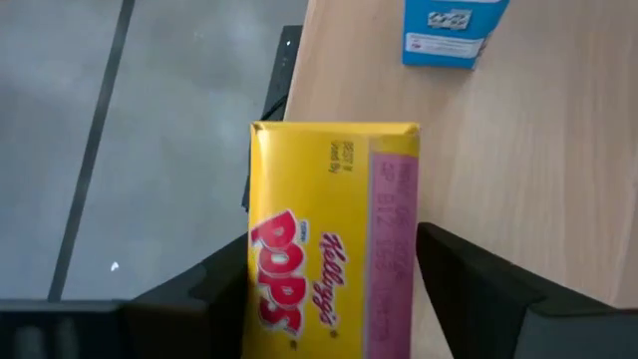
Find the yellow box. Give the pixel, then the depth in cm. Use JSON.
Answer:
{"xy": [334, 239], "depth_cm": 6.8}

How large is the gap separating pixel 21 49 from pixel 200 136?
4.100ft

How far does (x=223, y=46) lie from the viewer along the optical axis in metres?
1.425

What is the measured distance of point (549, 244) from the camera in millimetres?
165

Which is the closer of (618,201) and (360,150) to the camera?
(360,150)

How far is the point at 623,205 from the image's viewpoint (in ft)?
0.526

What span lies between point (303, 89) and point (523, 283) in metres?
0.172

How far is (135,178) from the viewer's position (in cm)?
145.8

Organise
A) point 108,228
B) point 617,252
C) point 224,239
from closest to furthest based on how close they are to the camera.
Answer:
point 617,252, point 224,239, point 108,228

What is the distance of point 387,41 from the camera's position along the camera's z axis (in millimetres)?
198

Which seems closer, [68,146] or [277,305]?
[277,305]

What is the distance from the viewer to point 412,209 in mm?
71

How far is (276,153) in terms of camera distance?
0.224 feet

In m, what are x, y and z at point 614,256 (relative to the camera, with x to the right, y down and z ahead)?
(0.146, 0.037, 0.159)

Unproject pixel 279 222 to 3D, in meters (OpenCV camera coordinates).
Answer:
(-0.009, 0.009, 0.069)

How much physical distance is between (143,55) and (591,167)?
1.789 metres

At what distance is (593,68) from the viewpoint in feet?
0.559

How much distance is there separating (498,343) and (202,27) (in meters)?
1.682
